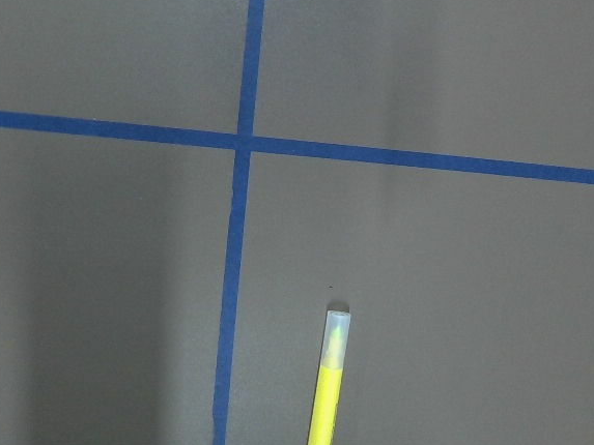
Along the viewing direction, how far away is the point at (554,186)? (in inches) 13.0 in
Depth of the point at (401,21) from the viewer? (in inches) 12.3 in
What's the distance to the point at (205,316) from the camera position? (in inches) 12.4 in
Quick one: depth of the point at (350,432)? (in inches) 12.9 in
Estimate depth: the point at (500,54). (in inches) 12.6 in
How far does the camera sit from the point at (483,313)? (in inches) 13.1 in
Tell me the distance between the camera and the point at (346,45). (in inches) 12.3 in
